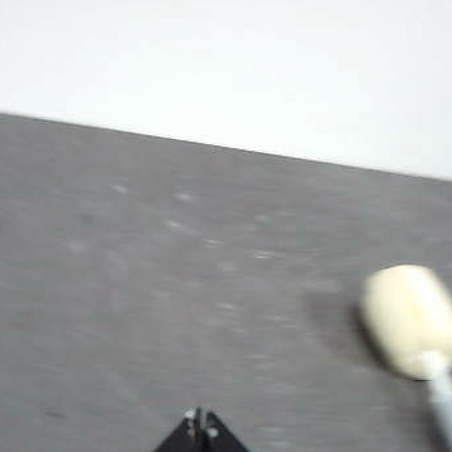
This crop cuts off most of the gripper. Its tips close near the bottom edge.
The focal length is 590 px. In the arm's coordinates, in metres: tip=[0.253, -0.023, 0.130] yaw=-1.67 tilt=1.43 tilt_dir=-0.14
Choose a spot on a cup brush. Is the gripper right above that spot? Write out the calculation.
Cup brush: at (439, 379)
Spot straight below the gripper: below the picture
Offset right in the picture ≈ 0.173 m
Offset up in the picture ≈ 0.198 m
Picture right, in the arm's axes = (cos(yaw), sin(yaw)) = (cos(-1.67), sin(-1.67)) = (-0.099, -0.995)
Picture up, in the arm's axes = (-sin(yaw), cos(yaw)) = (0.995, -0.099)
Move = offset right × picture right + offset up × picture up = 0.173 × (-0.099, -0.995) + 0.198 × (0.995, -0.099) = (0.180, -0.192) m
Goal = tip + move = (0.253, -0.023) + (0.180, -0.192) = (0.433, -0.215) m
Length of the move = √(0.180² + (-0.192)²) = 0.263 m
Lined up (within 0.02 m)? 0.263 ≥ 0.02, so no
